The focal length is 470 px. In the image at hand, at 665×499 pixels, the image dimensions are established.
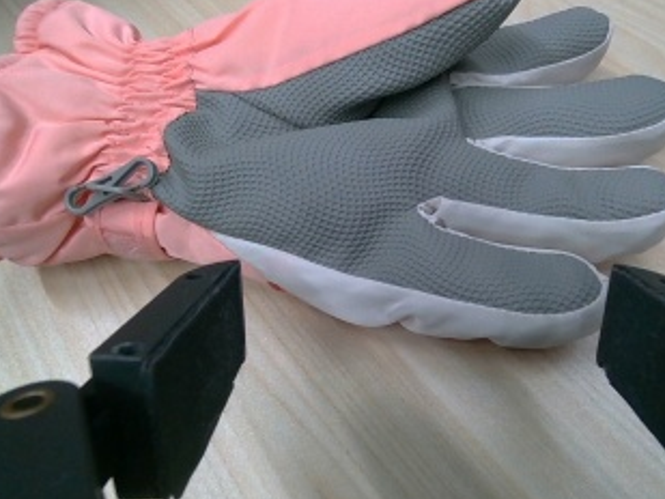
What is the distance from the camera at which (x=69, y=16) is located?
160 mm

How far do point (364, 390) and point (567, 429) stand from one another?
0.181 ft

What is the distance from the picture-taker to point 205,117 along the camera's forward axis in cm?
14.6

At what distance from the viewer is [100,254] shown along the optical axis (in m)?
0.156

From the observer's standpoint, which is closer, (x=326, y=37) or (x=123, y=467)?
(x=123, y=467)

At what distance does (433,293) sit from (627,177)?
64 millimetres

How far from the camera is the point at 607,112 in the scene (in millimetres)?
129

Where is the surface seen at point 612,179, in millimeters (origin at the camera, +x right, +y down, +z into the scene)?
(78, -19, 123)

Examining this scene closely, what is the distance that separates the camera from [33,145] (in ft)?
0.453

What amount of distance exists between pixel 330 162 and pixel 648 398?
0.090 m

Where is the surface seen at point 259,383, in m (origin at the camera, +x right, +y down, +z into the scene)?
(-0.021, 0.039, 0.138)

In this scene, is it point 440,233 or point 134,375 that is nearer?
point 134,375

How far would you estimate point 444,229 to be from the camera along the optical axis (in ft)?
0.417

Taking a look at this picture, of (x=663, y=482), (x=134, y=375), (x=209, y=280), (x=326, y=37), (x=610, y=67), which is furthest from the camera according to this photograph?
(x=610, y=67)

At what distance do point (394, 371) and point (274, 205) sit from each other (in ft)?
0.189

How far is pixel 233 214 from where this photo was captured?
0.130 m

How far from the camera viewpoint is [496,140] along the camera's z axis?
13.5cm

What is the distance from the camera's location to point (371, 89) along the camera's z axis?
0.441 feet

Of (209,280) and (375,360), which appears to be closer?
(209,280)

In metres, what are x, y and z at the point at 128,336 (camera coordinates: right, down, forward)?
(-0.029, 0.013, 0.071)

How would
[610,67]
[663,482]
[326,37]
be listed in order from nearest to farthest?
1. [663,482]
2. [326,37]
3. [610,67]

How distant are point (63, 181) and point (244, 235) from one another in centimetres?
5.4

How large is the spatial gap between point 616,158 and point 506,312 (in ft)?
0.206
